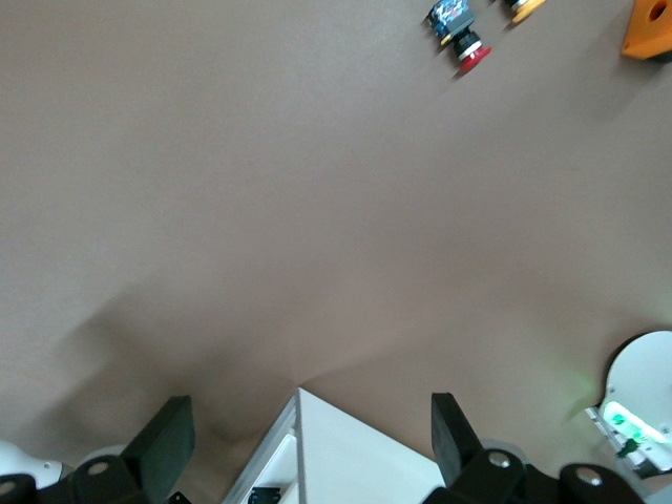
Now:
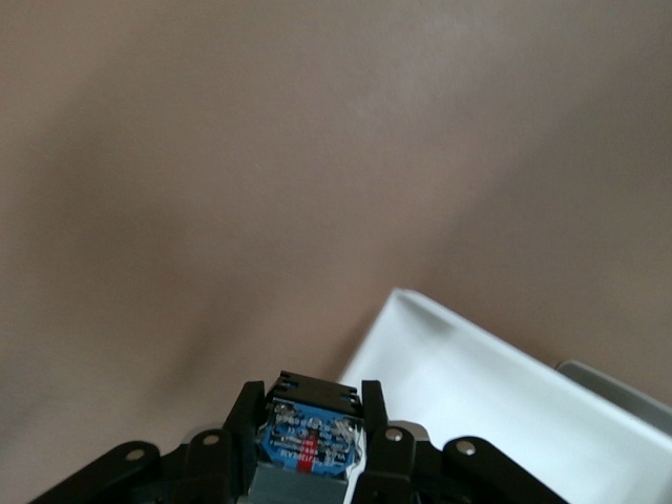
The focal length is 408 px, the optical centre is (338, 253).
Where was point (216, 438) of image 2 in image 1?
on the gripper
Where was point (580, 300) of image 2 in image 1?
[308, 352]
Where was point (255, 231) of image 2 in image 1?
[111, 304]
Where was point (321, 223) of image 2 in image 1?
[152, 302]
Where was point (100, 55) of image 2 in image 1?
[7, 192]
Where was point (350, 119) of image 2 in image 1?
[171, 242]
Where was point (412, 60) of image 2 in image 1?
[210, 210]
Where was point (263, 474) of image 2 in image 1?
moved
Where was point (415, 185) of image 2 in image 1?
[210, 283]
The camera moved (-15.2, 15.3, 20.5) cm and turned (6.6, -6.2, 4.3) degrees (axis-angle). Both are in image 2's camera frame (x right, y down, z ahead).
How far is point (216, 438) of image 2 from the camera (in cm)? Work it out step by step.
Same point in image 1: it moves with the camera, so can't triangulate
Depth by eye: about 11.5 cm
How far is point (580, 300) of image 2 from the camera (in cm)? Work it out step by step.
Same point in image 1: (308, 352)
Lens distortion: small
Corrected for the turn = (308, 352) rotated by (-6.6, 6.2, -4.3) degrees = (362, 404)
Parallax in x = 362 - 580 = -218 px
Pixels from centre = 362 - 338 = 24 px
Depth = (focal length * move right - pixels from centre * move ahead) / parallax = (408 * (-15.2) - 24 * 20.5) / (-218) = (-6201.6 - 492) / (-218) = -6693.6 / (-218) = 30.7 cm
